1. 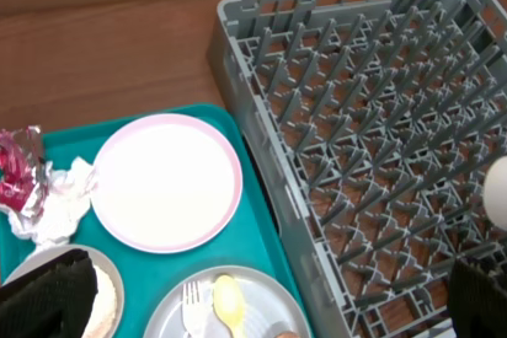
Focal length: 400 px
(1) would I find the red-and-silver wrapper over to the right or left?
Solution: left
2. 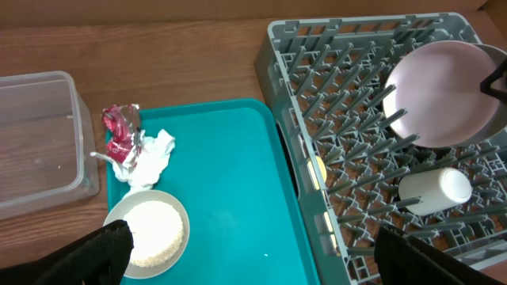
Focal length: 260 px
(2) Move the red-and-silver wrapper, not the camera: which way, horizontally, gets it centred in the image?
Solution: right
